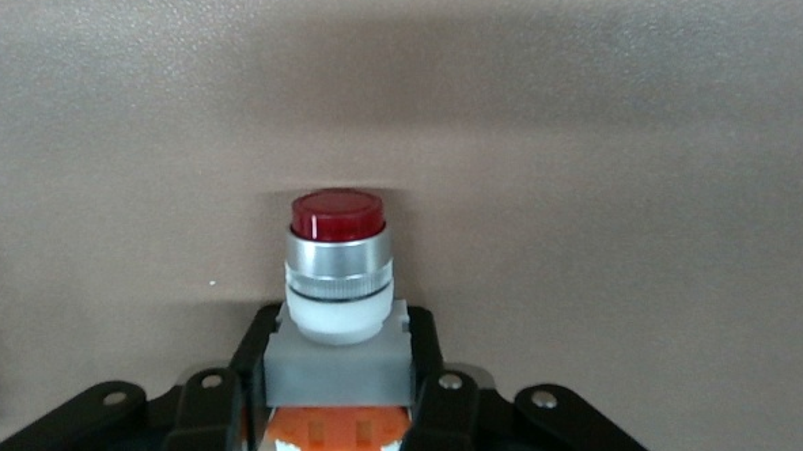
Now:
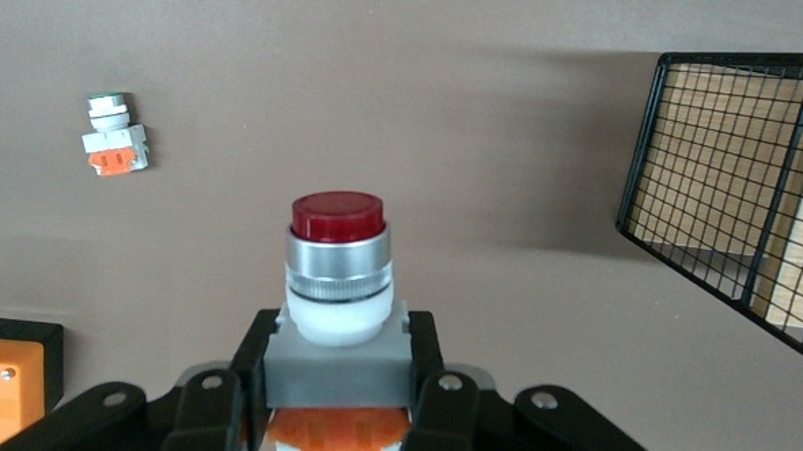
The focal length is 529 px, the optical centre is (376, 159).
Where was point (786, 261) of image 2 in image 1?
out of view
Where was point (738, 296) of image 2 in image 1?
out of view
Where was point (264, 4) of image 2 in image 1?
out of view
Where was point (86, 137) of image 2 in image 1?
out of view
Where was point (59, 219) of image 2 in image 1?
out of view
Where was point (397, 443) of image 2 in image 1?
moved
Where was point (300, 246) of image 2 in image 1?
moved
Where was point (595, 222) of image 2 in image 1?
out of view
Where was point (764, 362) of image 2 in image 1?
out of view
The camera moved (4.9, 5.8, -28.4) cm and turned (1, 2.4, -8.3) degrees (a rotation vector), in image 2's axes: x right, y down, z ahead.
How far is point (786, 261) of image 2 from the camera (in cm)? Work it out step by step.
In image 1: out of view, so can't triangulate
Depth by eye: about 30.2 cm
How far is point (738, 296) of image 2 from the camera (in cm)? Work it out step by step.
In image 1: out of view, so can't triangulate
Depth by eye: about 33.4 cm
